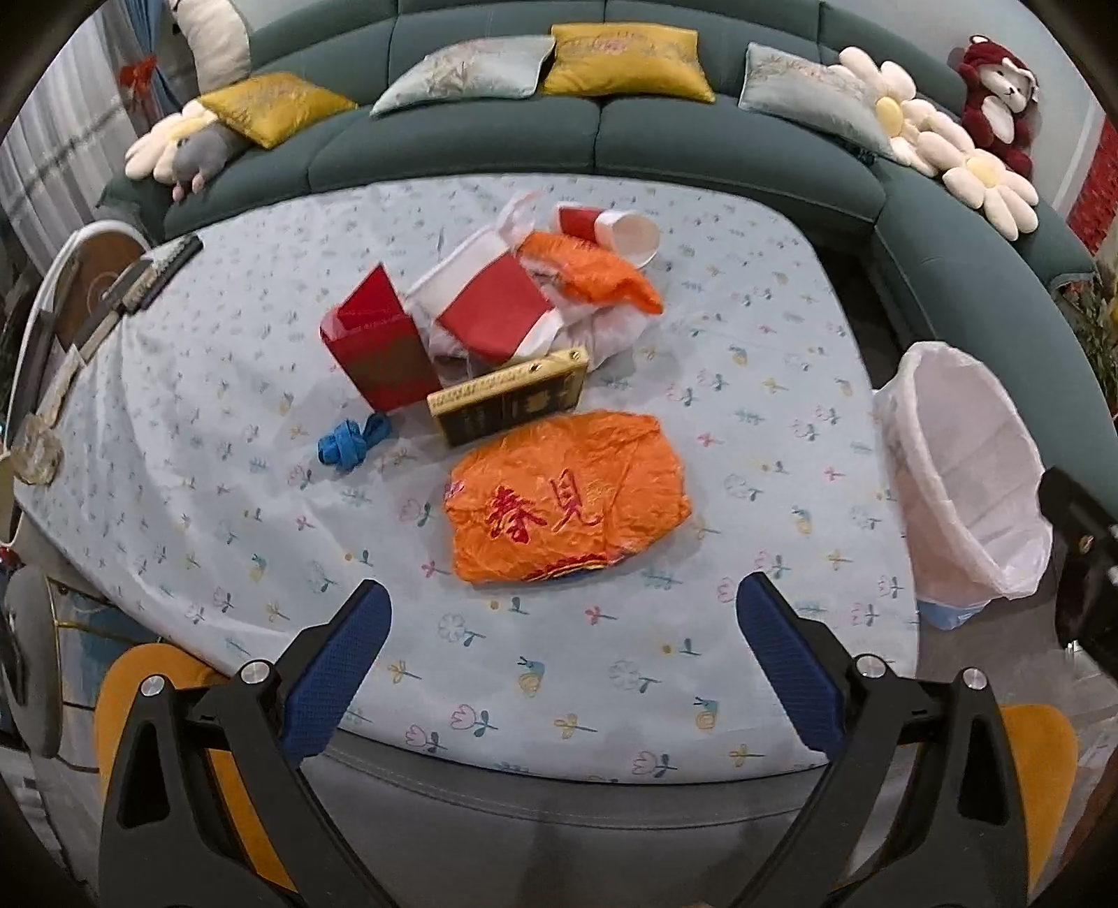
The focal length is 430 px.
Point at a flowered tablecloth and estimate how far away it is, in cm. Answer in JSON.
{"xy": [629, 650], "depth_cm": 21.1}
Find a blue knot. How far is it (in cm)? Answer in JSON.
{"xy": [350, 441], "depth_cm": 24.9}
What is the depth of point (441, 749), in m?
0.183
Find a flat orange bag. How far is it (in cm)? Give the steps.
Pixel: (567, 507)
Edge pixels: (447, 517), (683, 473)
Size in the image = √((683 − 447)² + (517 − 473)²) = 240 px
Physical size ≈ 13.2 cm
Depth = focal length × physical size ÷ size in the image = 430 × 13.2 ÷ 240 = 23.6 cm
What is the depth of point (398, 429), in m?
0.280
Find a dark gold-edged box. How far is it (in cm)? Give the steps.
Pixel: (511, 406)
Edge pixels: (434, 421), (587, 371)
Size in the image = √((587 − 434)² + (421 − 371)²) = 161 px
Physical size ≈ 9.3 cm
Depth = focal length × physical size ÷ size in the image = 430 × 9.3 ÷ 161 = 24.8 cm
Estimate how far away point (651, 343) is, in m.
0.314
